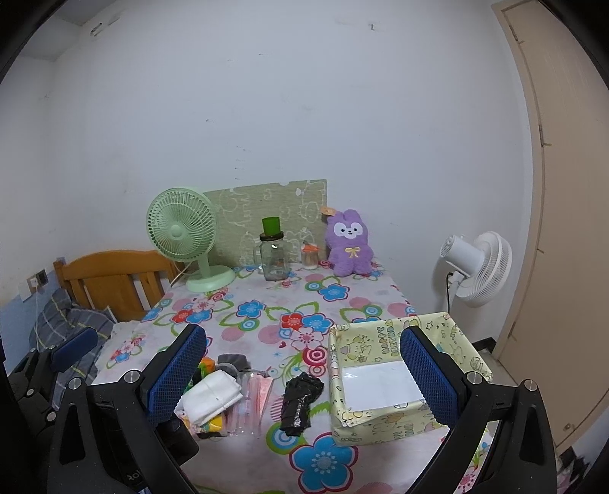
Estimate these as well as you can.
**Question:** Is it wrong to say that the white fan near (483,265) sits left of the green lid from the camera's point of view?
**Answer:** yes

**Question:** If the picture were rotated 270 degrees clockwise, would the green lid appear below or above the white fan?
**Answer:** below

